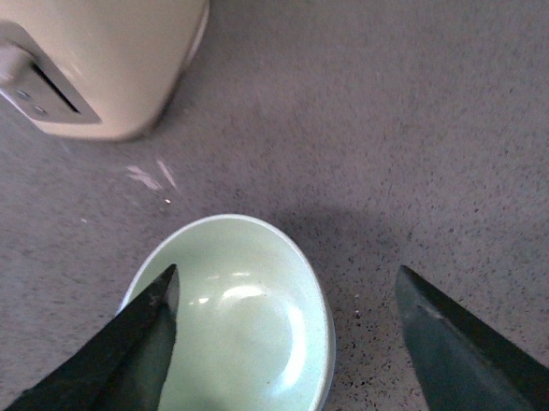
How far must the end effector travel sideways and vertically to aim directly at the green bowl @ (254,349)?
Left: 5 mm and down: 141 mm
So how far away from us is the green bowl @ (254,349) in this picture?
242 mm
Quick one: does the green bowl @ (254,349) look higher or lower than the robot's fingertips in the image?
Lower
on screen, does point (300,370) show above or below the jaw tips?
Below
